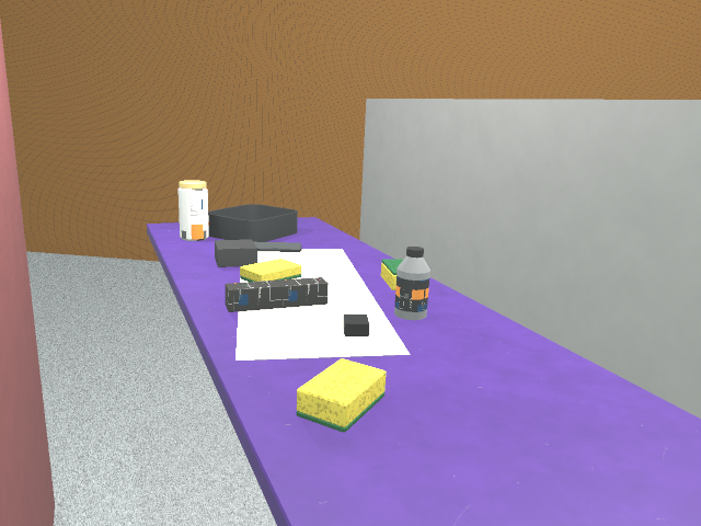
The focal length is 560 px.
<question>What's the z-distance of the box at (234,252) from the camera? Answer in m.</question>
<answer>1.25m</answer>
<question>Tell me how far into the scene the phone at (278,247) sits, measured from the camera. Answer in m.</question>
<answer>1.42m</answer>
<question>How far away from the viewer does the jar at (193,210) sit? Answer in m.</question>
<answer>1.45m</answer>
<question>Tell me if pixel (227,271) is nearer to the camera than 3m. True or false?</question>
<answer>true</answer>
